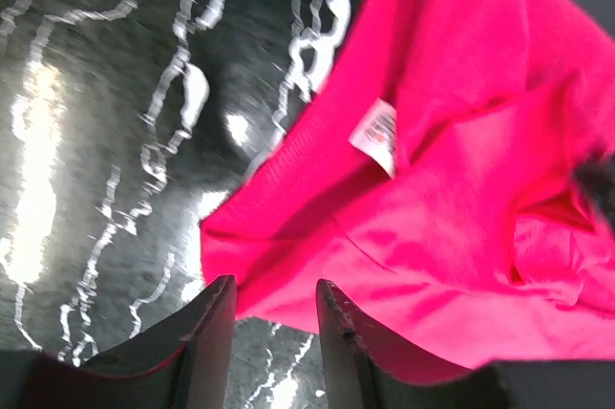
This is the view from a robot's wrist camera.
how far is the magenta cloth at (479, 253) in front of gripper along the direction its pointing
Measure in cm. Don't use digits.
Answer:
Seven centimetres
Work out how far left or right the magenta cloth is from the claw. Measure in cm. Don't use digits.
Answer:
Right: twelve centimetres
